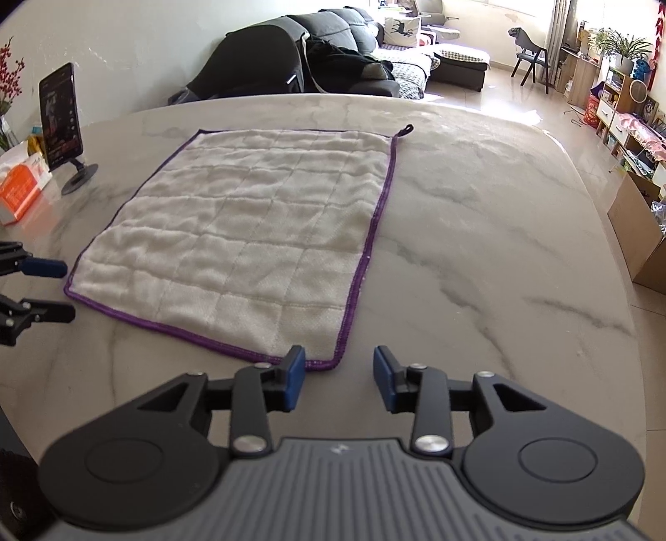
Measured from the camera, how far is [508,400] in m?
0.076

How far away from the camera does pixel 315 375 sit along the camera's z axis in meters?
0.169

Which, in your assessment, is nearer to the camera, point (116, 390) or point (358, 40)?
point (116, 390)

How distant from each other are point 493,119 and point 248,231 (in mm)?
384

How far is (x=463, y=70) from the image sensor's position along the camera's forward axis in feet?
7.880

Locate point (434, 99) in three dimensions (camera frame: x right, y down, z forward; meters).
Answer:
(0.804, -1.580, 2.326)

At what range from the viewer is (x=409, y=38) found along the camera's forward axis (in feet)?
7.553

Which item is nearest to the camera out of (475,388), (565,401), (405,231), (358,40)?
(475,388)

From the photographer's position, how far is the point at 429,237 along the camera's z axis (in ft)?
0.757

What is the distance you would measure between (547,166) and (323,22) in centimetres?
203.3

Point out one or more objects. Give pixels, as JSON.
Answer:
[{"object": "orange box", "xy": [21, 189]}, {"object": "round stand", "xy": [80, 179]}]

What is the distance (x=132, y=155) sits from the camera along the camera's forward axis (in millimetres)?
383

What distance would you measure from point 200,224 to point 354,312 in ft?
0.526

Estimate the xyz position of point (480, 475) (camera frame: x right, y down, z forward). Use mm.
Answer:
(25, 36, 44)

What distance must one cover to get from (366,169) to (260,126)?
19.8 centimetres

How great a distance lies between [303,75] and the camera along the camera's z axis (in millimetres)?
1018

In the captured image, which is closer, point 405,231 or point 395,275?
point 395,275

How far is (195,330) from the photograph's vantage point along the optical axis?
0.187 metres
